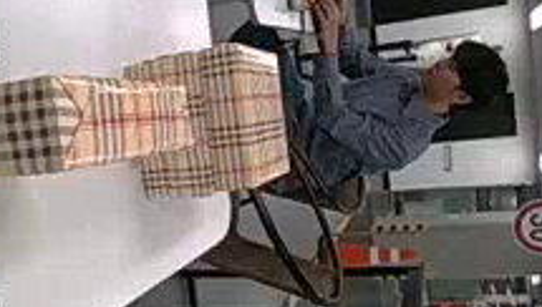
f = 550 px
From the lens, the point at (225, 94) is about 38.4 centimetres away.
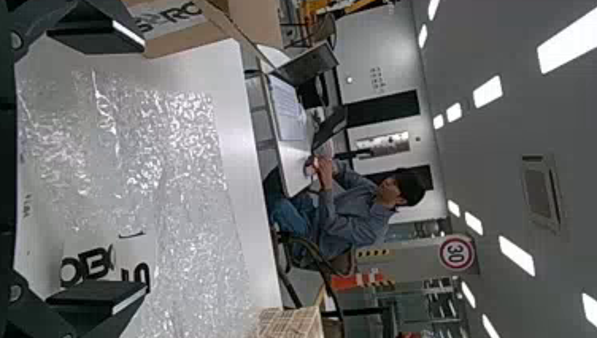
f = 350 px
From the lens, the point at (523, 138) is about 396.1 centimetres away.
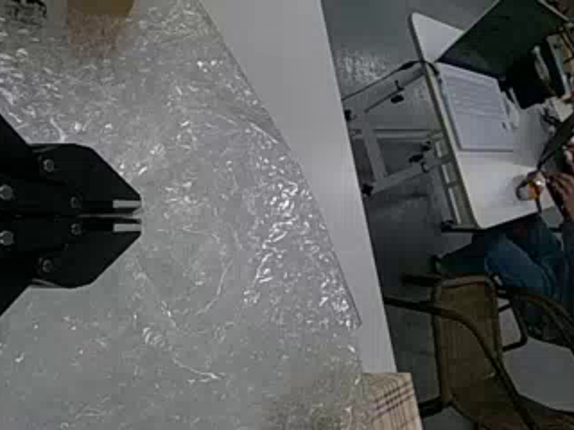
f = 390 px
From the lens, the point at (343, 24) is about 202.6 centimetres away.
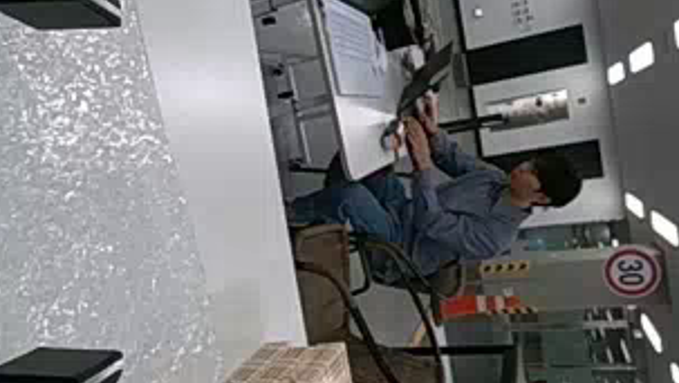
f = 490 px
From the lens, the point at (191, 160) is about 45.9 centimetres away.
